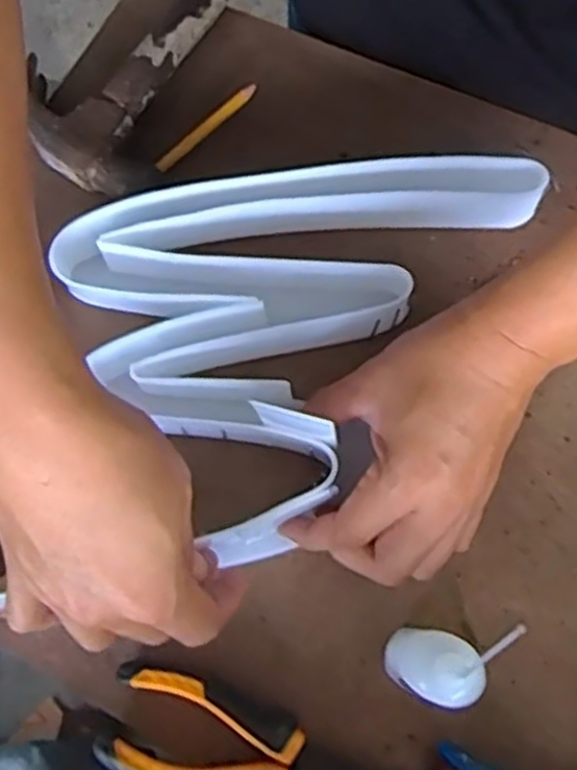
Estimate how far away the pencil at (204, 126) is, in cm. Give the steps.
Edges: (158, 169), (256, 85)
Real size across the view ≈ 8.3 cm
Apparent size = √((256 − 158)² + (169 − 85)²) = 129 px
Focal length ≈ 780 px
Distance = focal length × real size ÷ apparent size = 780 × 8.3 ÷ 129 = 50.2 cm
